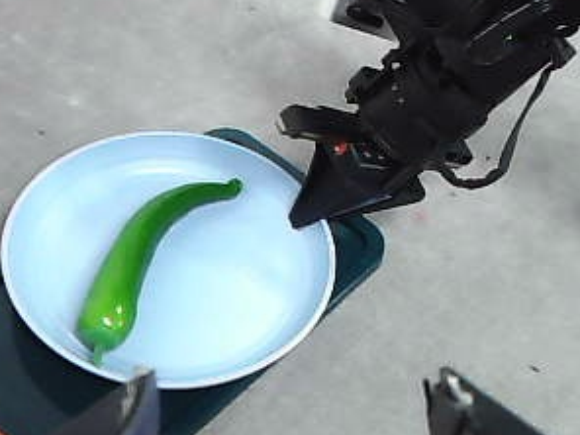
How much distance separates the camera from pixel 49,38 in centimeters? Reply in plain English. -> In camera coordinates, pixel 49,38 has a depth of 71.8 centimeters.
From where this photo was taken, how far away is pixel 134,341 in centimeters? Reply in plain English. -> The distance between the lens and pixel 134,341 is 53.0 centimeters.
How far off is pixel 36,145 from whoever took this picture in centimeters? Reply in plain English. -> The distance between the lens and pixel 36,145 is 63.7 centimeters.
